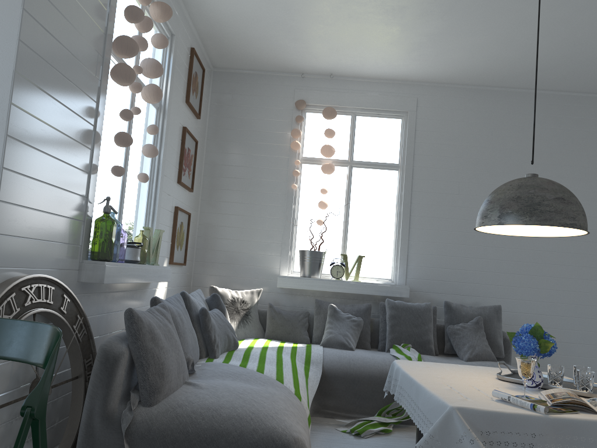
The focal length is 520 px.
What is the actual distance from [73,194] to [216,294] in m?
1.87

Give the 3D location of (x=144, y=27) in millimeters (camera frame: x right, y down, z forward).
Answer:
(-1087, -1454, 3656)

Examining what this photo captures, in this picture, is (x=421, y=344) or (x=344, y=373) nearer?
(x=344, y=373)

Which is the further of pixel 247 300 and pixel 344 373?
pixel 247 300

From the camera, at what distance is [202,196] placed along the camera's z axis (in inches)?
245

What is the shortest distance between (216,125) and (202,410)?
4305 mm

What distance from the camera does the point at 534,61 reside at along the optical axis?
5.45m

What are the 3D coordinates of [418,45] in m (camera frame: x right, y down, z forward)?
(1.23, -1.92, 5.29)

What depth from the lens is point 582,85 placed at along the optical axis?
596 centimetres

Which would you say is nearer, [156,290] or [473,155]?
[156,290]

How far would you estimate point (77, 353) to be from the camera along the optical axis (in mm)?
2873

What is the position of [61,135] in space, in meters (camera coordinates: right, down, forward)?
(-1.28, -0.53, 2.80)

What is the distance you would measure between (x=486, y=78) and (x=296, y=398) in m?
4.50

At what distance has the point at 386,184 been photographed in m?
6.24

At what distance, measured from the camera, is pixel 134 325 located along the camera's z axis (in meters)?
2.66

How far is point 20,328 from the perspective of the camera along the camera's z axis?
1870 mm

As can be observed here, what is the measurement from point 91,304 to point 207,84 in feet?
11.8

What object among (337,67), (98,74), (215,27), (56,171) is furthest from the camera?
(337,67)

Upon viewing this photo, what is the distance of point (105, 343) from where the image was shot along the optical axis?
2.60 meters

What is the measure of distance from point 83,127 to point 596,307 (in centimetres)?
576

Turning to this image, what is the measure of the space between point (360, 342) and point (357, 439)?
1.50m

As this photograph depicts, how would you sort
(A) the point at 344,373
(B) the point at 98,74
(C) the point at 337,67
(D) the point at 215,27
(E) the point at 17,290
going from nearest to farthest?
1. (E) the point at 17,290
2. (B) the point at 98,74
3. (A) the point at 344,373
4. (D) the point at 215,27
5. (C) the point at 337,67

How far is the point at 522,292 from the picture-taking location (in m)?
6.03
